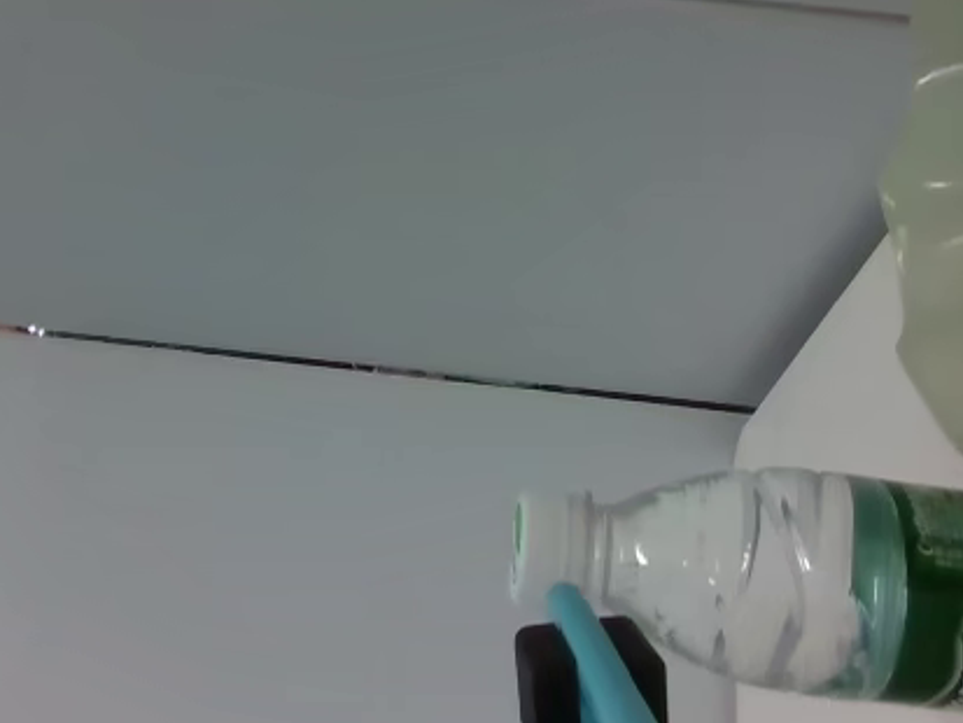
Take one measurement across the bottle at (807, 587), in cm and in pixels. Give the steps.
Real size ≈ 5.8 cm
Edge pixels: (797, 692), (820, 472)
Size in the image = sqrt((820 - 797)^2 + (692 - 472)^2) = 221 px
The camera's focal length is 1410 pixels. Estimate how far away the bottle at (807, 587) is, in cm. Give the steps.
Depth = focal length * real size / size in the image = 1410 * 5.8 / 221 = 37.0 cm
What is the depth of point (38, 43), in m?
0.609
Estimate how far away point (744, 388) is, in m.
0.850
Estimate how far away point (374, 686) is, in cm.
81.4
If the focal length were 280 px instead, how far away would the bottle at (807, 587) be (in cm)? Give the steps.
Depth = focal length * real size / size in the image = 280 * 5.8 / 221 = 7.3 cm
